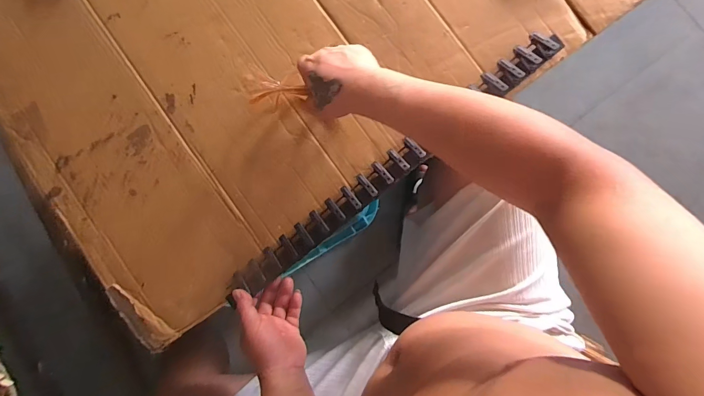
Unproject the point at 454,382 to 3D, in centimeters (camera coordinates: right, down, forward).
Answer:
(10.3, 18.4, 36.2)

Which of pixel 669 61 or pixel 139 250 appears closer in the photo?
pixel 139 250

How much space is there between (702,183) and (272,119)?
102.0 cm

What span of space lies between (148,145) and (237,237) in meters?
0.19

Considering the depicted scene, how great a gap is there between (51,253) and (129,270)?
33.08 inches

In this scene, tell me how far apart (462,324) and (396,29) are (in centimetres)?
40.7

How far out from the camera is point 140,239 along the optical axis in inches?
20.33

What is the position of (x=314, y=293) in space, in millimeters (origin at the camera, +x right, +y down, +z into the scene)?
(-95, 242, 914)

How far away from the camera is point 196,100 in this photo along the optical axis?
1.744 feet

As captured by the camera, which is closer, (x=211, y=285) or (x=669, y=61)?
(x=211, y=285)

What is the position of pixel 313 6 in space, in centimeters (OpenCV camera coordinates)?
(-5.5, -27.8, 52.6)

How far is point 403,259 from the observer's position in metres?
0.63

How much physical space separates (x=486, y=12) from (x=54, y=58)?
648mm

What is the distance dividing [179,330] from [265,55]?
1.357ft

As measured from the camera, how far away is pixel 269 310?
51.7cm

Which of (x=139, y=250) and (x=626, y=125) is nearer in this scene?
(x=139, y=250)

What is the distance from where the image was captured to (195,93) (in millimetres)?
532

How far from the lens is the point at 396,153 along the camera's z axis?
498 mm

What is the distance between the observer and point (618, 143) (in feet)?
2.90

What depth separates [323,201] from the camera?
51.4cm

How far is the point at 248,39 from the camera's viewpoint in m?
0.53
